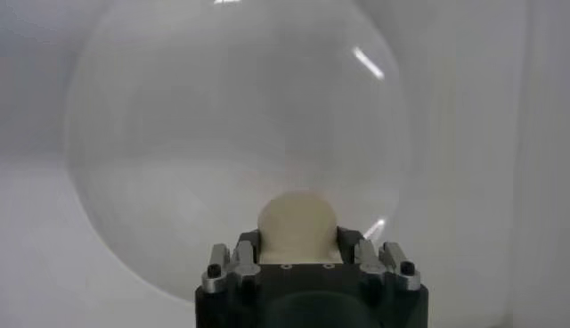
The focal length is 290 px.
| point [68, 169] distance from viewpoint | 0.24m |
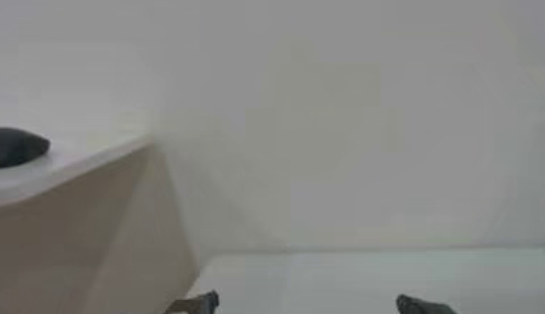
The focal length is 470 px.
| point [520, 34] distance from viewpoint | 0.65m |
